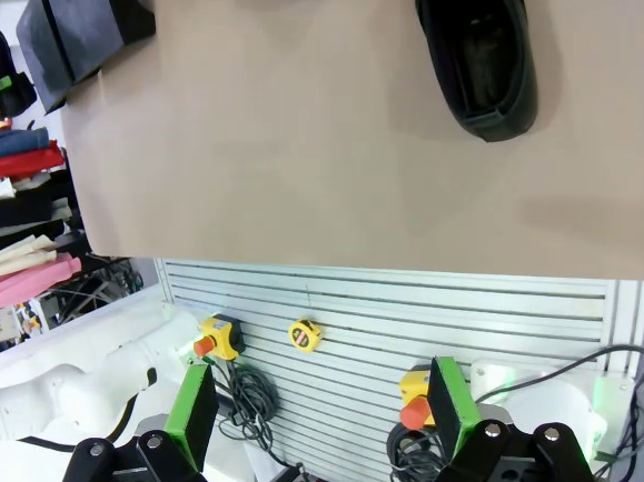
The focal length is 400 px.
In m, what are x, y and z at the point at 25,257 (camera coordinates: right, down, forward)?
(-1.292, 0.057, 1.430)

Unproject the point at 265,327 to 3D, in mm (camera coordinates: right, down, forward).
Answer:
(-116, 176, 811)

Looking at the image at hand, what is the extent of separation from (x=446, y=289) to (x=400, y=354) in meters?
0.149

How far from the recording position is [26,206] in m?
1.395

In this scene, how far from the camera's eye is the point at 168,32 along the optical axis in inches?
20.52

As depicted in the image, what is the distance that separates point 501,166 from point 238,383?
775mm

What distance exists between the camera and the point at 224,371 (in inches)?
35.76

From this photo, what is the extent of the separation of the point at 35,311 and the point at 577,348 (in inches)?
130.47

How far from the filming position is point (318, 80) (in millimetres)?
406

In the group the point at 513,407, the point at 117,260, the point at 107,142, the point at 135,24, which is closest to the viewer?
the point at 513,407

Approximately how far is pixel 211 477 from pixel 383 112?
3.668ft

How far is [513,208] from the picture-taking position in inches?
12.94

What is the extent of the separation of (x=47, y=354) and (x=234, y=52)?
175.9cm

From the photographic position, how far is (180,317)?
0.943 metres

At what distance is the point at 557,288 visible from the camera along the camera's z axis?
444 millimetres

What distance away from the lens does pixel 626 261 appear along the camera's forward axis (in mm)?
276

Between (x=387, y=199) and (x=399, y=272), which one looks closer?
(x=387, y=199)

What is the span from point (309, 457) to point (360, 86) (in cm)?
83.3

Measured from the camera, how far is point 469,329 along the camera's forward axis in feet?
1.765

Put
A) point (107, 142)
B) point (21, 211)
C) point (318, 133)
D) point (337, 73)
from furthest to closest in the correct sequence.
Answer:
point (21, 211) → point (107, 142) → point (318, 133) → point (337, 73)

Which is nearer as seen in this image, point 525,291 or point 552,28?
point 552,28

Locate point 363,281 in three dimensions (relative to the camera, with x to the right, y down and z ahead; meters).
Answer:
(0.064, 0.063, 0.628)
